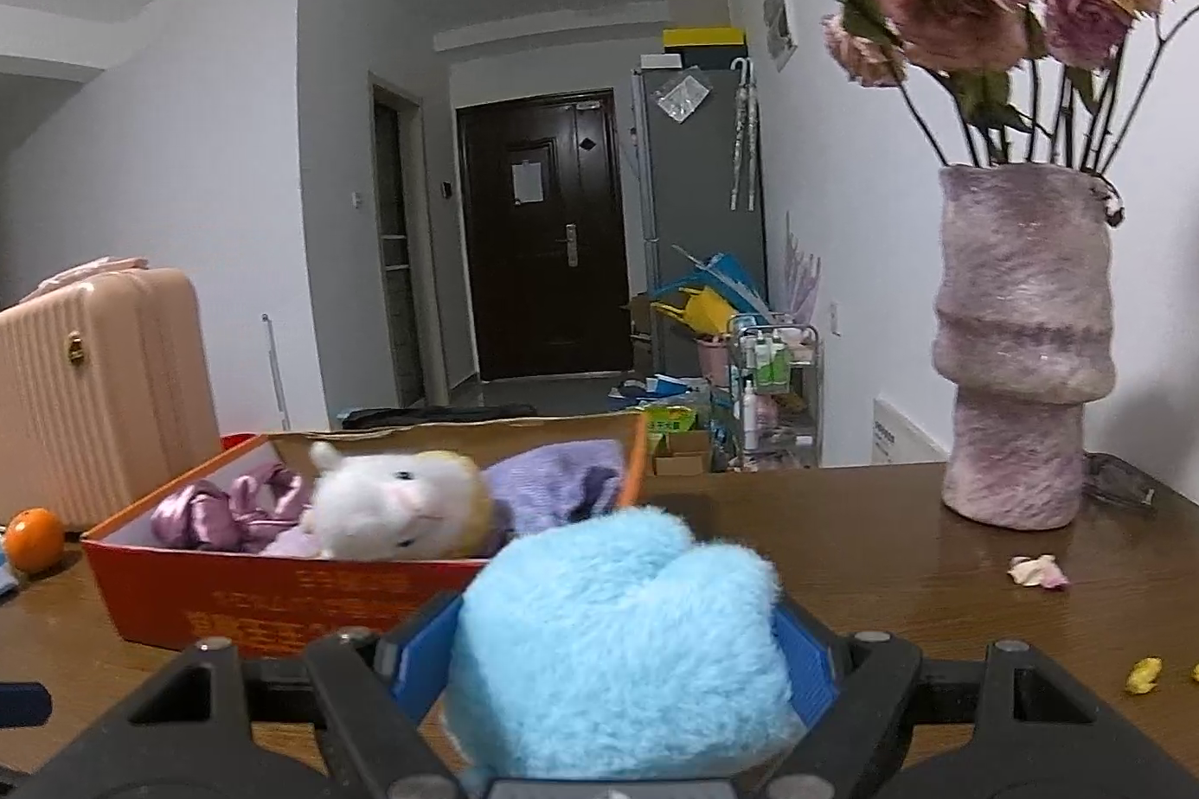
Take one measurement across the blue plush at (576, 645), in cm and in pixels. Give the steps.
Actual span ≈ 6.3 cm
Edges: (453, 649), (774, 639)
Apparent span = √((774 - 453)² + (649 - 639)²) = 321 px
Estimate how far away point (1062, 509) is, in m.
0.361
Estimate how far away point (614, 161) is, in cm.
433.8
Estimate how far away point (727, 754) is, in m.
0.107
